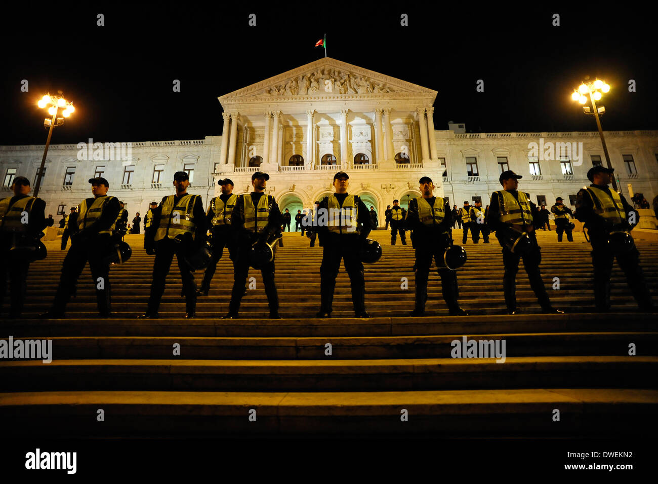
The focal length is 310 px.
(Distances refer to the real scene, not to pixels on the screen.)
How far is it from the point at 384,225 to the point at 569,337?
24.4 m

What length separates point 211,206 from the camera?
6.18m

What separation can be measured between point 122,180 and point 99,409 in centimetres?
4117

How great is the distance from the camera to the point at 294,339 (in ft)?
10.9

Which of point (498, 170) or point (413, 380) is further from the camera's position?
point (498, 170)

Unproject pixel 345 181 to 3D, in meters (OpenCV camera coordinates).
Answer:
(0.25, -0.93, 4.85)

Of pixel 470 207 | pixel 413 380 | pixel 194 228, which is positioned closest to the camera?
pixel 413 380

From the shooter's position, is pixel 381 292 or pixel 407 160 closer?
pixel 381 292

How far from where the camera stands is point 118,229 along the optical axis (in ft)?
15.7

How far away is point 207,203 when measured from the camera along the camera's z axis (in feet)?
115

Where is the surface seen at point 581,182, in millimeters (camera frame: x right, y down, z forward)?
(26656, -6244, 33156)

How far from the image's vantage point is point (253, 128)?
1410 inches

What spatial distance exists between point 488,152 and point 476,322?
123ft

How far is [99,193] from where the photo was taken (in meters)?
4.92

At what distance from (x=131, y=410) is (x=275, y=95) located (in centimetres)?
3483

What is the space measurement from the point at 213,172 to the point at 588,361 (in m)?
35.0

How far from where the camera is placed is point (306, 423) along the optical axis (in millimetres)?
2361

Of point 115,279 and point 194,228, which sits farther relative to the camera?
point 115,279

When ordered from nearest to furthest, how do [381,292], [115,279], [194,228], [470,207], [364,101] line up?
[194,228] < [381,292] < [115,279] < [470,207] < [364,101]

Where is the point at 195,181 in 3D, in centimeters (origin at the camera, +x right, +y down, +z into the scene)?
(-1535, -693, 3619)

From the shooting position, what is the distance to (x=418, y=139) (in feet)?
114

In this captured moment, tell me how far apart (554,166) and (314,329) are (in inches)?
1614

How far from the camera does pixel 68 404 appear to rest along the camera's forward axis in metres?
2.50
